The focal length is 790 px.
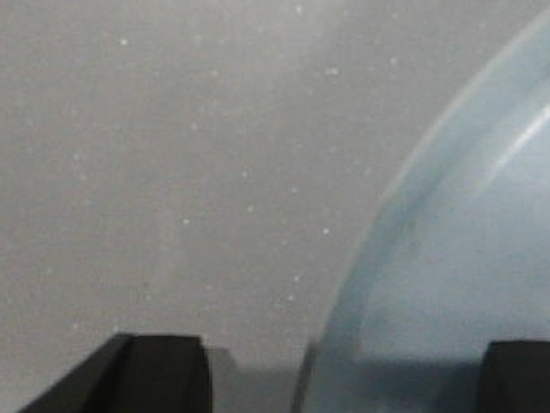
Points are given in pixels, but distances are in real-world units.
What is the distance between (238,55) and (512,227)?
0.046 meters

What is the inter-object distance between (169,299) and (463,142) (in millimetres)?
50

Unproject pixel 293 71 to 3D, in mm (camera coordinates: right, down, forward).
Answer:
(3, -19, 113)

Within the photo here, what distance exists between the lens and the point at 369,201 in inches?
4.56

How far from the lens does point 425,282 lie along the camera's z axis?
0.115 m

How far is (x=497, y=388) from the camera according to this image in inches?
4.08

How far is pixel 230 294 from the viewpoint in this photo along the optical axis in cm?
12.1

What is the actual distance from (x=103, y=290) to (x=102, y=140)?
23 mm

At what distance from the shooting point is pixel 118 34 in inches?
4.53

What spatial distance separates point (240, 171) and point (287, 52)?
1.9 cm

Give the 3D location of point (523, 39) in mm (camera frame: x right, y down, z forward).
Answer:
(35, -23, 109)

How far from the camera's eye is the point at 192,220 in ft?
0.392

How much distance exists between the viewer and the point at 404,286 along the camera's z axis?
0.381 ft

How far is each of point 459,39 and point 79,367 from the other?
67mm

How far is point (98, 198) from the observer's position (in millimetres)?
120

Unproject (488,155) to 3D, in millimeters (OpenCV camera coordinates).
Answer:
(31, -7, 112)

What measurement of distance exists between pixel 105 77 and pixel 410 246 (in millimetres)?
51

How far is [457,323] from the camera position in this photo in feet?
0.378
